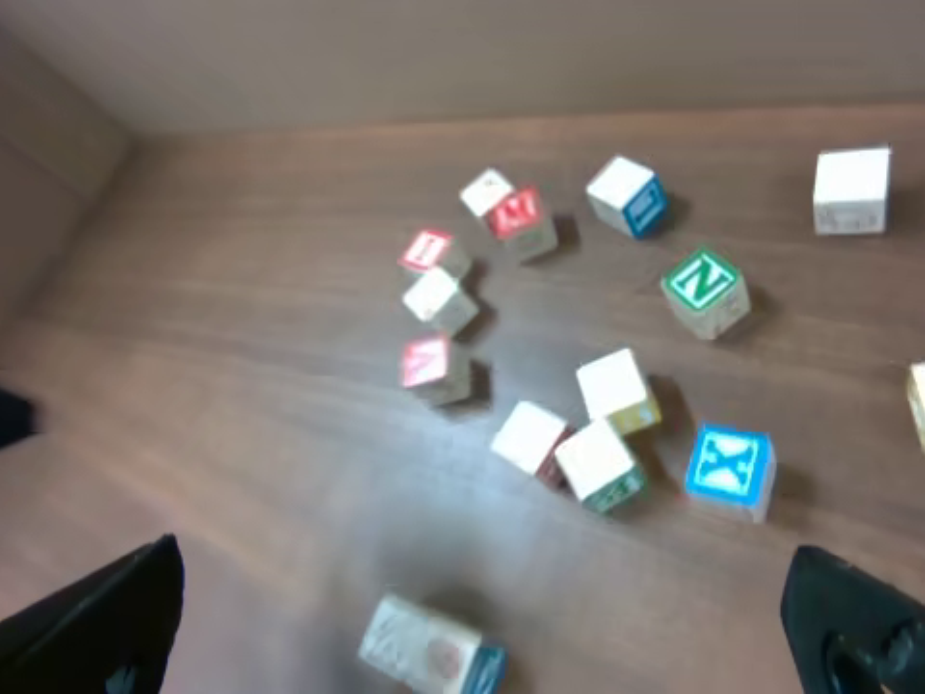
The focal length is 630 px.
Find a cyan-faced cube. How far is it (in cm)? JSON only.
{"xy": [731, 475], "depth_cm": 26.2}
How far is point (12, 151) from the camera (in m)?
0.749
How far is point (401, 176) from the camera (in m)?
0.526
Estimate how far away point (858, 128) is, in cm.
34.8
